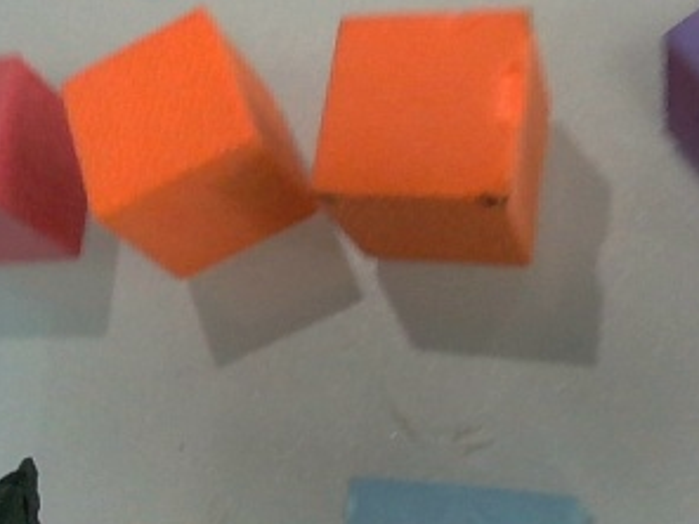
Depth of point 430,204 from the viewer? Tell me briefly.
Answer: Point 430,204 lies at roughly 0.277 meters from the camera.
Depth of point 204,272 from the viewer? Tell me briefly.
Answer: Point 204,272 lies at roughly 0.358 meters from the camera.
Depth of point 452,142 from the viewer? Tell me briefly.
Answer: Point 452,142 lies at roughly 0.275 meters from the camera.
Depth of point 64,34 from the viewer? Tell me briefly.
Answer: Point 64,34 lies at roughly 0.423 meters from the camera.
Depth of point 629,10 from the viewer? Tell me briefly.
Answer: Point 629,10 lies at roughly 0.340 meters from the camera.
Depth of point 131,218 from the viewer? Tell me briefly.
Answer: Point 131,218 lies at roughly 0.308 meters from the camera.
